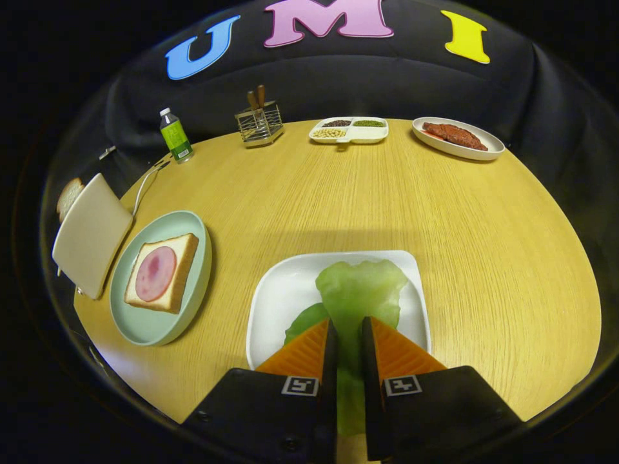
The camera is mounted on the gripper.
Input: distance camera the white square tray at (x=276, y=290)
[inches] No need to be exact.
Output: Roughly 7 in.
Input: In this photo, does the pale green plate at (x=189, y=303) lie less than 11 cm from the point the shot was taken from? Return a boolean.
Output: False
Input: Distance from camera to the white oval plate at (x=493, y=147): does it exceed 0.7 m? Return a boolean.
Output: False
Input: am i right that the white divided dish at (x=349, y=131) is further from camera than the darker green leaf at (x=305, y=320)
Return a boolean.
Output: True
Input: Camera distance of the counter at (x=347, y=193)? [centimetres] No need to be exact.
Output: Roughly 27 cm.
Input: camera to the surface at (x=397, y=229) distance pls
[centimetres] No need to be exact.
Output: Roughly 21 cm.
